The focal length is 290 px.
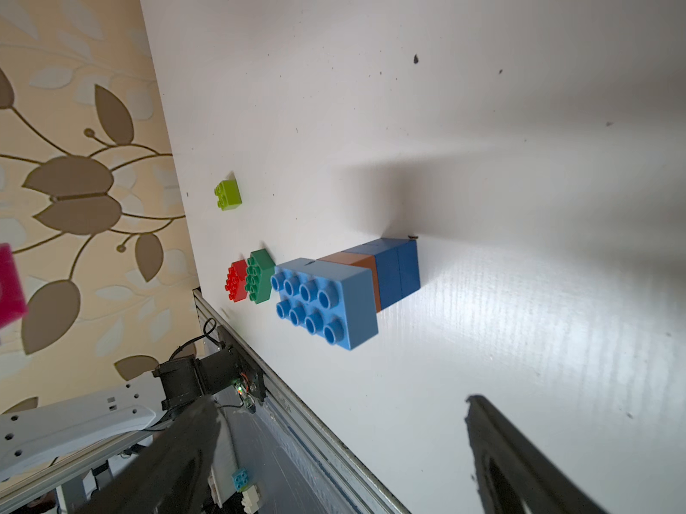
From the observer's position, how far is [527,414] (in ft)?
0.504

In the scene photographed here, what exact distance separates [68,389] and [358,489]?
800 mm

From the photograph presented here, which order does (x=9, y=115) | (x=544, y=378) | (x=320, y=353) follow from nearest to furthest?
(x=544, y=378) → (x=320, y=353) → (x=9, y=115)

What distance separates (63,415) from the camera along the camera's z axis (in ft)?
1.203

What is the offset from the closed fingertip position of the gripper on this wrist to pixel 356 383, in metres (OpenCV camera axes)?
(0.014, 0.056, 0.164)

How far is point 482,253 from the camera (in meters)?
0.150

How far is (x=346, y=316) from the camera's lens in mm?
127

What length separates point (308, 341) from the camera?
1.012ft

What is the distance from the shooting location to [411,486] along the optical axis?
0.239m

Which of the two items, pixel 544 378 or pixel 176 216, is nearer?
pixel 544 378

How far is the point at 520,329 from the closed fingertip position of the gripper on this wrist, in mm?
104

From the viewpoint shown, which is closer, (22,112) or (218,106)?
(218,106)

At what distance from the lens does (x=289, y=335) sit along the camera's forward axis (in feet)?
1.108

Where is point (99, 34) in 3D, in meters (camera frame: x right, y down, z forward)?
(-0.535, -0.455, 0.609)

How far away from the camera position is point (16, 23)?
0.536 m

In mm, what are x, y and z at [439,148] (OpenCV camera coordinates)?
(50, -53, 152)

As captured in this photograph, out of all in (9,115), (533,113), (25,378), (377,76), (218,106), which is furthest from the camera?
(25,378)

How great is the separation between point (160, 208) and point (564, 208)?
0.856 meters

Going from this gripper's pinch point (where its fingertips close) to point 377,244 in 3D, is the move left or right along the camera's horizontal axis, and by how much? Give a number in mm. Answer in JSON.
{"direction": "right", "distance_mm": 24}

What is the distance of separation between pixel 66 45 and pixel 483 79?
2.811 ft

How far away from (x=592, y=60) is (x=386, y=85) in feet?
0.302

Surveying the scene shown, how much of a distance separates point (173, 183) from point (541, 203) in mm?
845

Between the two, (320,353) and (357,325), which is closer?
(357,325)

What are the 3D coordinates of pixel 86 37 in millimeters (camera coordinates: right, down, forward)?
(-553, -441, 598)

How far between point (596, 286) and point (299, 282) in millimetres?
127

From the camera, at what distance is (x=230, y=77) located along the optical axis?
0.295 m

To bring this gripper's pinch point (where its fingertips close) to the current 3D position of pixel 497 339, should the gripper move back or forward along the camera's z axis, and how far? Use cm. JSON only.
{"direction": "forward", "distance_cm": 5.9}
